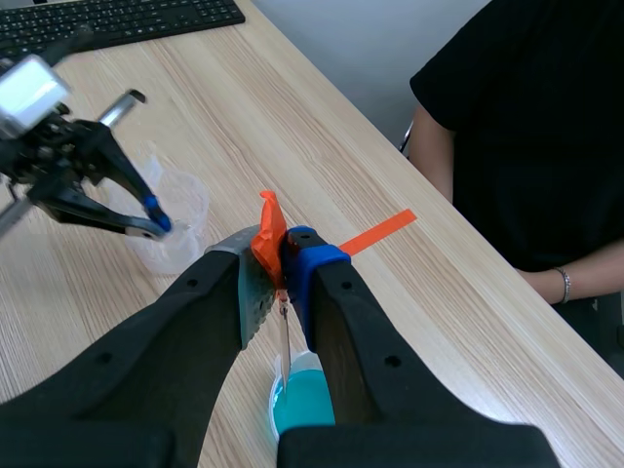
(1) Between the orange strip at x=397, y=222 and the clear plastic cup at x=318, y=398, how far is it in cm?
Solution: ~25.5 centimetres
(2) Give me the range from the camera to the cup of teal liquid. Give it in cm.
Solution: 36.4 centimetres, roughly.
